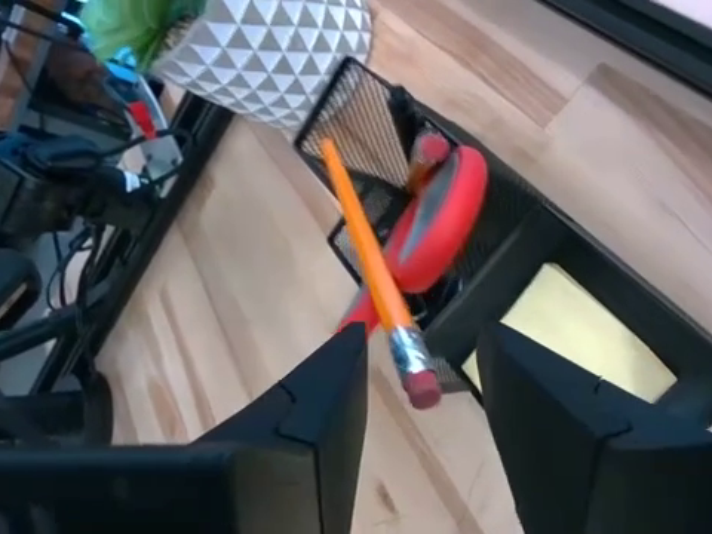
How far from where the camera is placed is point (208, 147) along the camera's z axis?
0.50m

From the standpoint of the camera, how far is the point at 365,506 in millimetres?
308

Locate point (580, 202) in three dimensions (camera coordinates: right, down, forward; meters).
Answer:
(0.117, -0.034, 0.242)

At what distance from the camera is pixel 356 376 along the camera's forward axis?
0.08 meters

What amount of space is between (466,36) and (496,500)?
280 mm

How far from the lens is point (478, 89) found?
0.29 meters

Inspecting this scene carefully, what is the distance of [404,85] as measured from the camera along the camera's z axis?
0.34 meters

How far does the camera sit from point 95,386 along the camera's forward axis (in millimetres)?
576

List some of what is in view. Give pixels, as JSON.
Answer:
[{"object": "orange pencil", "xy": [373, 278]}, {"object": "red-handled scissors", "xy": [426, 223]}]

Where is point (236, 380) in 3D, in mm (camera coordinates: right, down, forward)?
(-102, 97, 420)

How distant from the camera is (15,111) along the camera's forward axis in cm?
128.4

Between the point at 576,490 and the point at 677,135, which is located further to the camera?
the point at 677,135

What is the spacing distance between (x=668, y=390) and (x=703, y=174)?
9.9 centimetres

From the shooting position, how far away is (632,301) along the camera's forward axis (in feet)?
0.71

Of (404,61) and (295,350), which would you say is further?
(295,350)

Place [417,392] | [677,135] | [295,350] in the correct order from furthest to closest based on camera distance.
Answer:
[295,350]
[677,135]
[417,392]

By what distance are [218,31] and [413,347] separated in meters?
0.25

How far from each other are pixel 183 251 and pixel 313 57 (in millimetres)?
279
